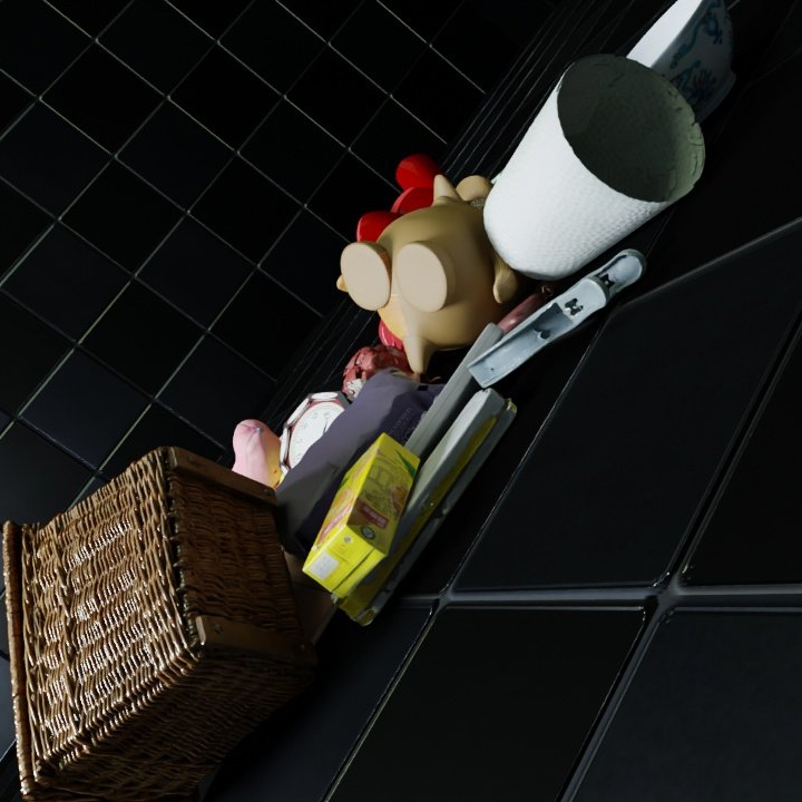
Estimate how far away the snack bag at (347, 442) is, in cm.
92.5
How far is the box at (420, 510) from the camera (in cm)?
79.8
